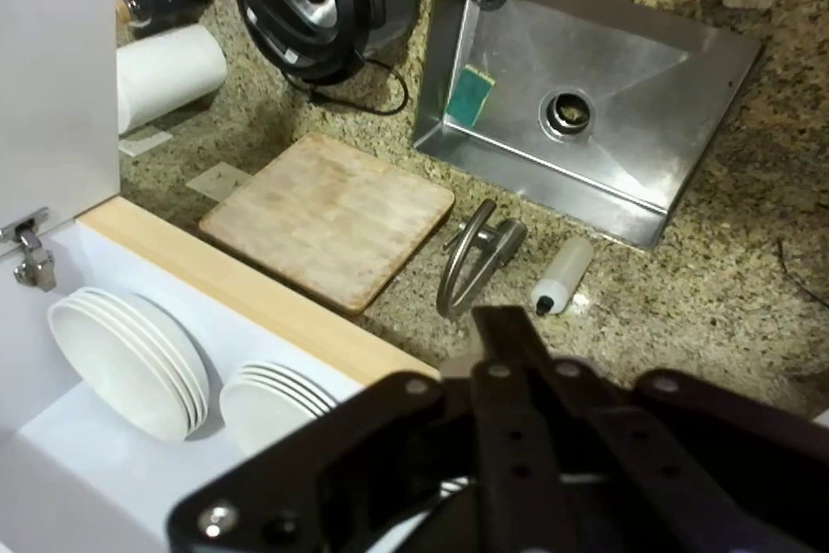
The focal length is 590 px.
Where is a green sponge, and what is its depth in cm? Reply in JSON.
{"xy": [474, 86], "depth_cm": 122.2}
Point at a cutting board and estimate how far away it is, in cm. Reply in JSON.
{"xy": [333, 215], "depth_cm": 114.4}
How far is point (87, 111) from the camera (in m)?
0.635
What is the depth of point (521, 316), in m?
0.160
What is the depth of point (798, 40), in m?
0.788
